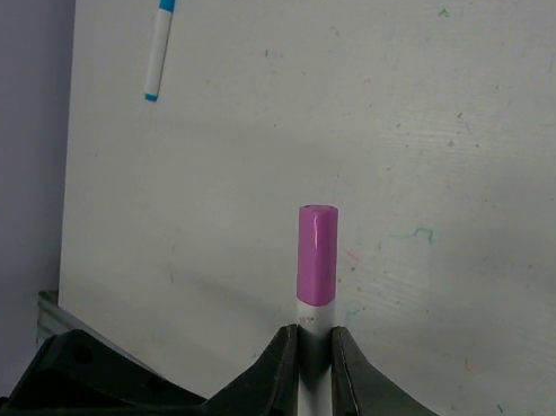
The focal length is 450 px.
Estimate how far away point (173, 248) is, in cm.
47.7
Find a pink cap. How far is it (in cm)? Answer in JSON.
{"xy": [318, 219], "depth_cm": 13.0}
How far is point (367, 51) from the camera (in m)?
0.325
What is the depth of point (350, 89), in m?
0.336
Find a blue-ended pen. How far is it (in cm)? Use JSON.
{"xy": [164, 19], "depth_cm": 45.5}
